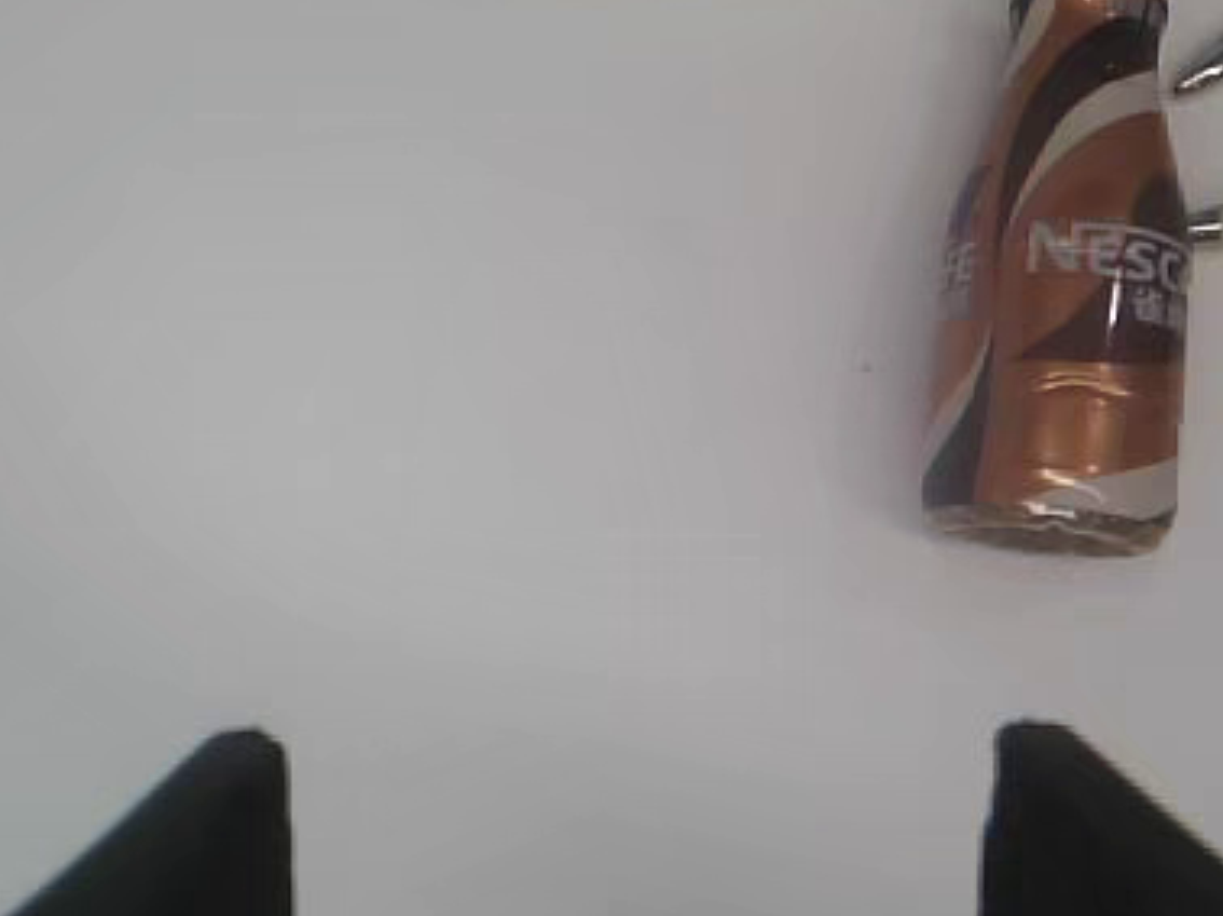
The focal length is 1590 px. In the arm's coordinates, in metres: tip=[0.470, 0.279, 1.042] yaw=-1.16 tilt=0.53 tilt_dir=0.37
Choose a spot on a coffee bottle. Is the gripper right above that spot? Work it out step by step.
Coffee bottle: at (1069, 250)
Going straight down, the gripper lands at: (594, 734)
Error right in the picture ≈ 0.104 m
Error up in the picture ≈ 0.109 m
Picture right, in the arm's axes = (cos(yaw), sin(yaw)) = (cos(-1.16), sin(-1.16)) = (0.399, -0.917)
Picture up, in the arm's axes = (-sin(yaw), cos(yaw)) = (0.917, 0.399)
Move = error right × picture right + error up × picture up = 0.104 × (0.399, -0.917) + 0.109 × (0.917, 0.399) = (0.141, -0.052) m
Target = tip + move = (0.470, 0.279) + (0.141, -0.052) = (0.611, 0.227) m
Distance to move = √(0.141² + (-0.052)²) = 0.150 m
Lined up (within 0.02 m)? 0.150 ≥ 0.02, so no
